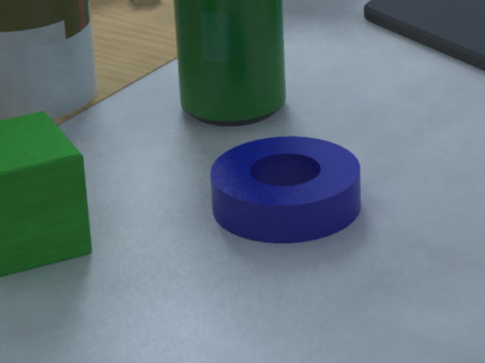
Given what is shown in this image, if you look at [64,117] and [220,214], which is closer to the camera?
[220,214]

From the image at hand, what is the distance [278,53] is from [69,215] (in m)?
0.165

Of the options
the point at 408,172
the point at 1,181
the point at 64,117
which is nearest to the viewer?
the point at 1,181

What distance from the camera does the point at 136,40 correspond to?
1.029m

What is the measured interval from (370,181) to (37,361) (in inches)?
7.85

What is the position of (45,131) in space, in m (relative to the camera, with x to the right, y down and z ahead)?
(-0.086, -0.022, 0.822)

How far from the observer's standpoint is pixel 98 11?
106.8 centimetres

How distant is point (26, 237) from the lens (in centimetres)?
80.7

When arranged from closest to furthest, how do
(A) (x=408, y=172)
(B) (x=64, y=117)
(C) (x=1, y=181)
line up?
(C) (x=1, y=181) < (A) (x=408, y=172) < (B) (x=64, y=117)

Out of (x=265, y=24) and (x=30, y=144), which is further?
(x=265, y=24)

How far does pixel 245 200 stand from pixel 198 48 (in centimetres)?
11.8

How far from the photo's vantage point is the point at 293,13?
1054mm

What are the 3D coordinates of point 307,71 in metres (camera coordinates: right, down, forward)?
(0.034, -0.057, 0.985)

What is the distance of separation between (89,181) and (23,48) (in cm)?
8.2

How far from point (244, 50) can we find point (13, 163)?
159 millimetres

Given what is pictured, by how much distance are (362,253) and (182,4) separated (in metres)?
0.170

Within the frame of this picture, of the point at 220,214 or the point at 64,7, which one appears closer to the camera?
the point at 220,214

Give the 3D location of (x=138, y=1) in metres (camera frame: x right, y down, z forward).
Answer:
(-0.059, -0.102, 1.072)

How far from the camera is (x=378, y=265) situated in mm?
805

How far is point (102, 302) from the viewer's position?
31.05 inches

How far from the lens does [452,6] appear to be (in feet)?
3.387

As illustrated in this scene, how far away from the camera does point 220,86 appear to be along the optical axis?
0.917 meters

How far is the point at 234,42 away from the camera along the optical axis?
2.973 feet
